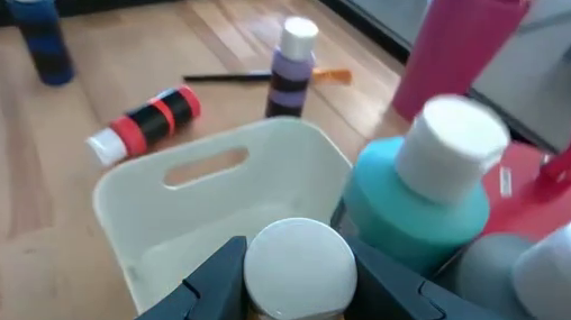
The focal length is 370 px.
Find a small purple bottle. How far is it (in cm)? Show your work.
Position in the image: (293, 58)
Edges: (272, 65), (312, 71)
Span in the image = sqrt((312 - 272)^2 + (71 - 65)^2) = 40 px
True span: about 3.2 cm
Distance from the camera = focal length * true span / span in the image = 370 * 3.2 / 40 = 29.6 cm
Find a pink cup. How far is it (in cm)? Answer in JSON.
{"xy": [471, 23], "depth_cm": 29.5}
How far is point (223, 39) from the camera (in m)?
0.435
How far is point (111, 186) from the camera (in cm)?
19.0
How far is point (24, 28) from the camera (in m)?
0.304
